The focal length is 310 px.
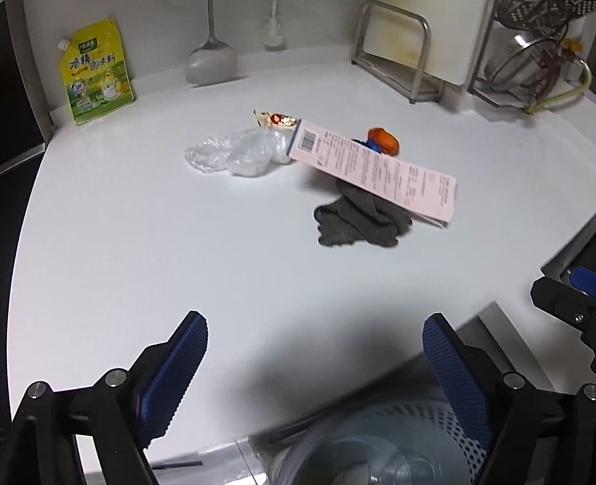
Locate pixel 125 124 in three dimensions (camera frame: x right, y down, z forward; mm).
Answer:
(-290, -192, 430)

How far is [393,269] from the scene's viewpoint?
0.919ft

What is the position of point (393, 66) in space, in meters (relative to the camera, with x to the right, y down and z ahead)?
(0.194, -0.364, 0.545)

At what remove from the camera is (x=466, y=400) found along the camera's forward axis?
2.89 inches

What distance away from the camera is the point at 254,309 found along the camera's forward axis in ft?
0.821

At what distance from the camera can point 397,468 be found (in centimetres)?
41.2

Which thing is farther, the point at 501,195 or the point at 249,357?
the point at 501,195

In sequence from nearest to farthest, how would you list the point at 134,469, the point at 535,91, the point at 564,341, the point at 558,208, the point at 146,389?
1. the point at 134,469
2. the point at 146,389
3. the point at 564,341
4. the point at 558,208
5. the point at 535,91

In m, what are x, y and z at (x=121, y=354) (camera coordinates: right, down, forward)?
(-0.147, 0.093, 0.215)

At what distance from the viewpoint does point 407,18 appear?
429 millimetres

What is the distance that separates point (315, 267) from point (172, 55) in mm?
492

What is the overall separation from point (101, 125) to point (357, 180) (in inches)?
17.82

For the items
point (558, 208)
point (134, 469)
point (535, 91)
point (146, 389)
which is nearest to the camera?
point (134, 469)

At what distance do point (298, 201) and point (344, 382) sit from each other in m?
0.192

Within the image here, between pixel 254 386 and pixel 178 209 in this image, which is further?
pixel 178 209

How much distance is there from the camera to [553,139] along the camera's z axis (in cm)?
50.8

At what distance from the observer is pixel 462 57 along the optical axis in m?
0.379

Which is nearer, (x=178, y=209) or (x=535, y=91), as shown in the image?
(x=178, y=209)

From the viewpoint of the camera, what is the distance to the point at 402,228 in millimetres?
311

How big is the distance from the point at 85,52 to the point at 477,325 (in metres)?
0.695

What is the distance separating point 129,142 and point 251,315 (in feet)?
1.100

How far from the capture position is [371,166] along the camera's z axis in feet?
0.984

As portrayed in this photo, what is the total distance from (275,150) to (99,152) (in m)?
0.281
